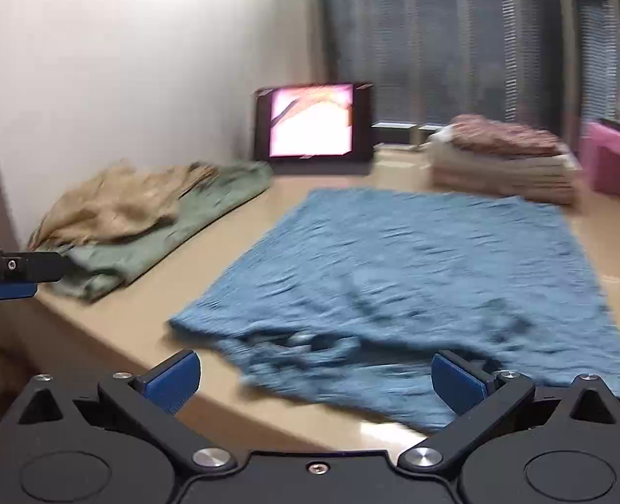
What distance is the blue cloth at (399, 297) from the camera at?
0.290 m
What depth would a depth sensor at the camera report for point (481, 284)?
0.299 m
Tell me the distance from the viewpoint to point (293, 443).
0.185 m
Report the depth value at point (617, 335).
0.204 m
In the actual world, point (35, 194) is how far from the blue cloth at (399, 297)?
0.530 m
